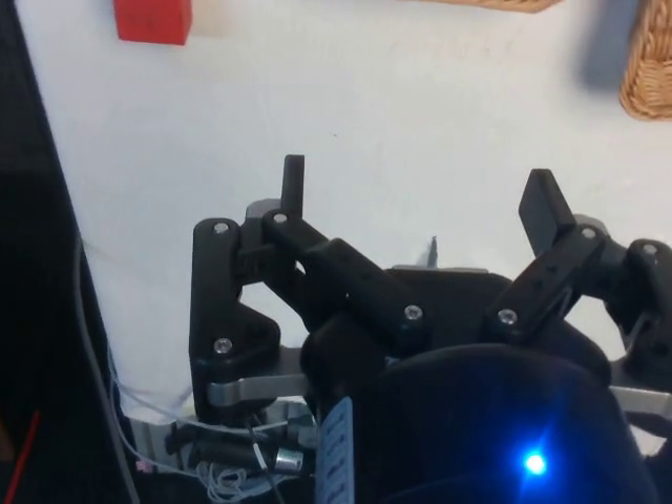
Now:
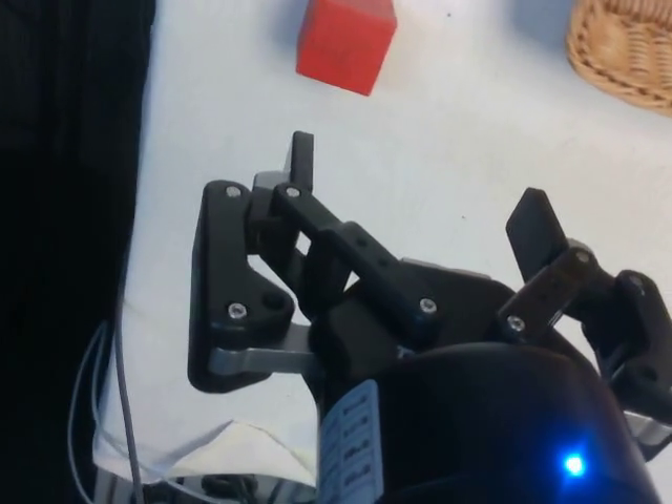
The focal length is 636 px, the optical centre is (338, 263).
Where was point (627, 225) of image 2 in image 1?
[483, 110]
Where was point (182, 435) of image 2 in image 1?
[184, 377]
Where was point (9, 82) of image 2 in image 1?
[26, 114]
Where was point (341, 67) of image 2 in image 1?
[153, 26]
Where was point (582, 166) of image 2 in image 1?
[417, 65]
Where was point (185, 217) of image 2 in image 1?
[108, 184]
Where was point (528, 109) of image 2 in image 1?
[347, 25]
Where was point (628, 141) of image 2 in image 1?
[447, 32]
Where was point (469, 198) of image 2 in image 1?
[333, 117]
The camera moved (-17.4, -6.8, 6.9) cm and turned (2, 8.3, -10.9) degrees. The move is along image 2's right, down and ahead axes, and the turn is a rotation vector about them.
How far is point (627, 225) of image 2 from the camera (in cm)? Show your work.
Match in image 1: (483, 110)
Lens distortion: small
With the camera's turn undone = (483, 110) rotated by (-2, -8.3, 10.9) degrees = (412, 157)
Disparity in x = 412 − 627 = -215 px
Pixels from centre = 412 − 338 = 74 px
Depth = (focal length × move right − pixels from centre × move ahead) / disparity = (636 × (-17.4) − 74 × 6.9) / (-215) = (-11066.4 − 510.6) / (-215) = -11577 / (-215) = 53.8 cm
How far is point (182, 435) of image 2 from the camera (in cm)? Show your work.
Match in image 1: (184, 377)
Lens distortion: small
With the camera's turn undone = (184, 377) rotated by (-2, -8.3, 10.9) degrees = (59, 364)
Disparity in x = 59 − 182 = -123 px
Pixels from centre = 59 − 338 = -279 px
Depth = (focal length × move right − pixels from centre × move ahead) / disparity = (636 × (-17.4) − (-279) × 6.9) / (-123) = (-11066.4 − (-1925.1)) / (-123) = -9141.3 / (-123) = 74.3 cm
